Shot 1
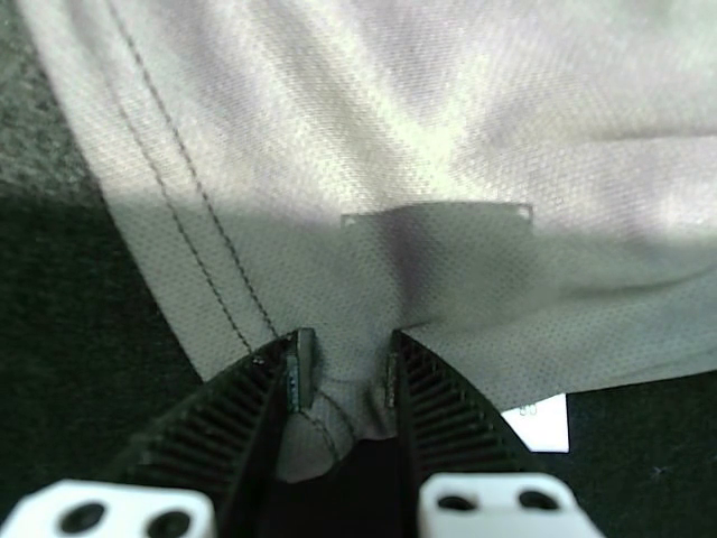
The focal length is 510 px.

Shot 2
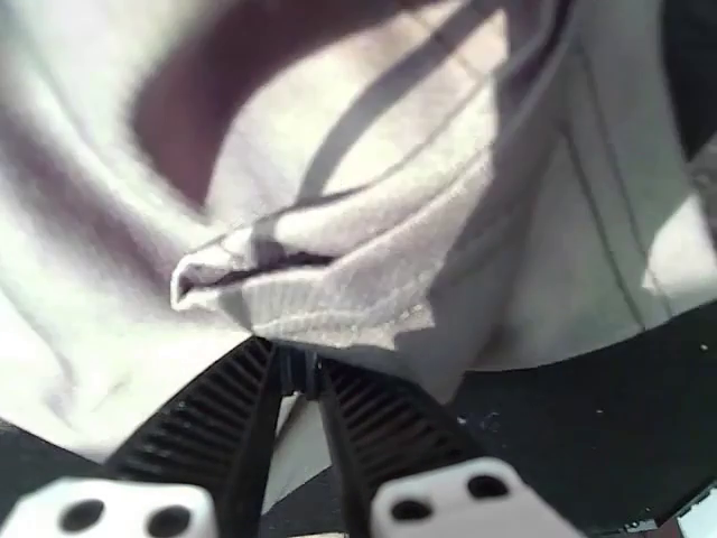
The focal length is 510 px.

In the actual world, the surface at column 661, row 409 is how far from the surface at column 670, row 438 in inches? around 0.7 inches
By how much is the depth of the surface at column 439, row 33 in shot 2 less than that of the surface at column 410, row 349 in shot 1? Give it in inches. 1.2 inches
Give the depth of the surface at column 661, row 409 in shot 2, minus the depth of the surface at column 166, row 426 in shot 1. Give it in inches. 2.6 inches
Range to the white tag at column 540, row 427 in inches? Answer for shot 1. around 5.7 inches
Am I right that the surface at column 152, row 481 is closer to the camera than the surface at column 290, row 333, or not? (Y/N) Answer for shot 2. Y
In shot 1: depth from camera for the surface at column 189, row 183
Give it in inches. around 4.8 inches
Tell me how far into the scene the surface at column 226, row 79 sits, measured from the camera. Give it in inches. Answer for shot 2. around 3.8 inches
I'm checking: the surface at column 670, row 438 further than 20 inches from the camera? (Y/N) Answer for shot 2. N
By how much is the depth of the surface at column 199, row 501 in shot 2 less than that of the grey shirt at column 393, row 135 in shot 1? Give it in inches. 2.0 inches
